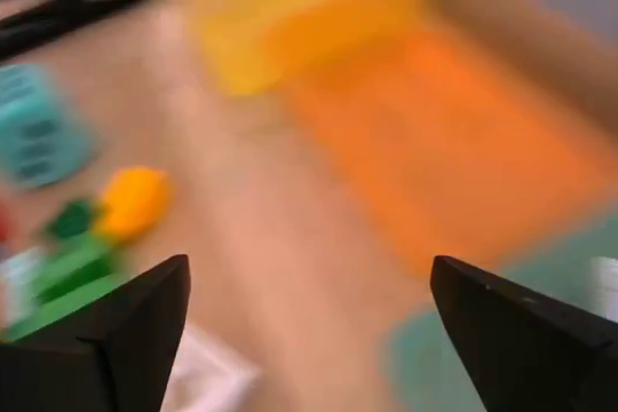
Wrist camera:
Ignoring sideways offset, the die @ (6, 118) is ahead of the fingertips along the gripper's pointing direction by 21.0 cm.
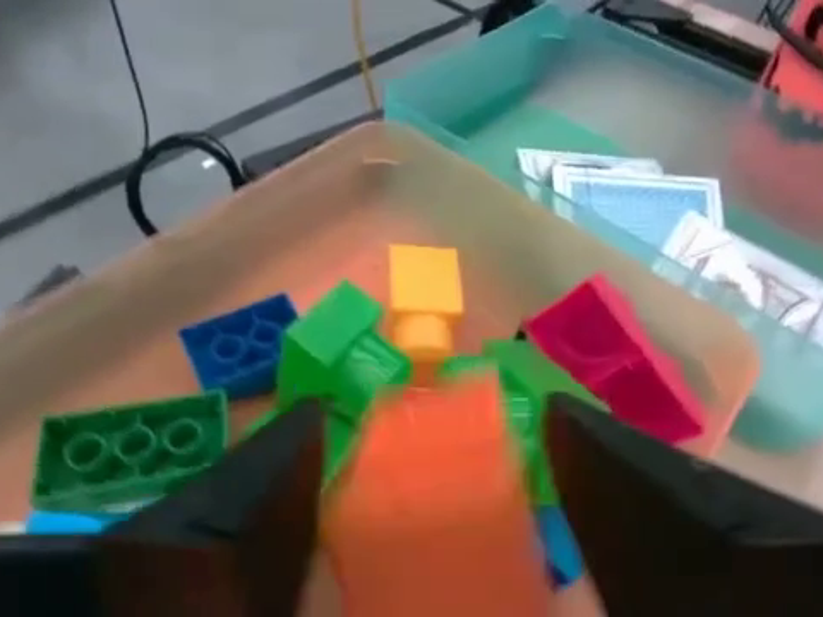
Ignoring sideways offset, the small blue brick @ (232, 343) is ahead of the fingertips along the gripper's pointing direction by 10.4 cm.
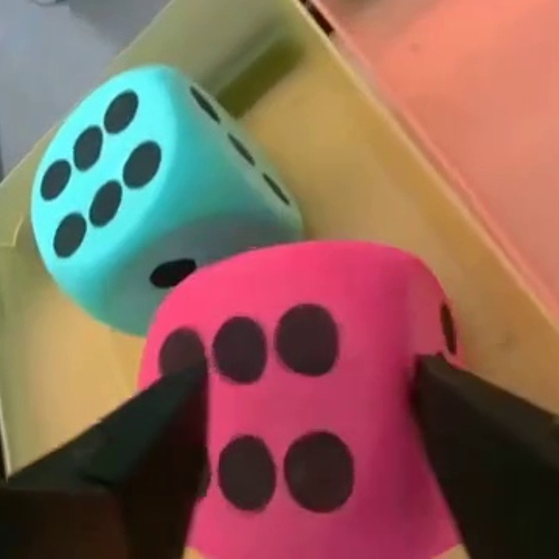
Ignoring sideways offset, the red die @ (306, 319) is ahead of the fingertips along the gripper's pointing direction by 0.9 cm.
